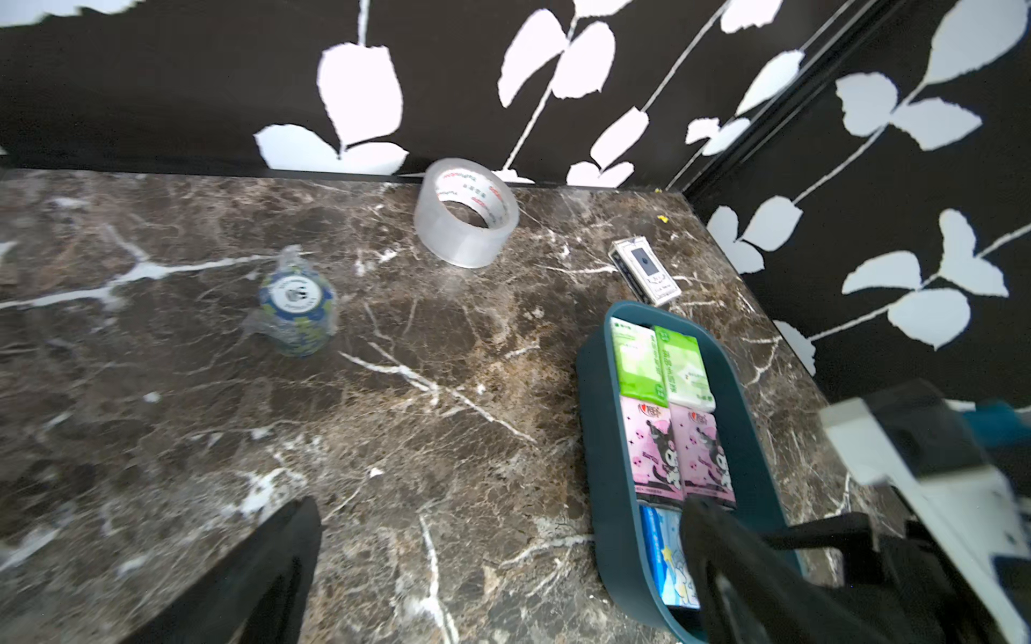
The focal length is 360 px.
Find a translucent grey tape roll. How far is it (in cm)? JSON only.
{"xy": [459, 180], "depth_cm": 38.3}
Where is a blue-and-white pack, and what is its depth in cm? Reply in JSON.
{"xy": [667, 562], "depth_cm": 24.0}
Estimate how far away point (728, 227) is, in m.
0.719
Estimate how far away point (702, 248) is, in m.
0.626
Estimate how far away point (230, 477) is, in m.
0.210
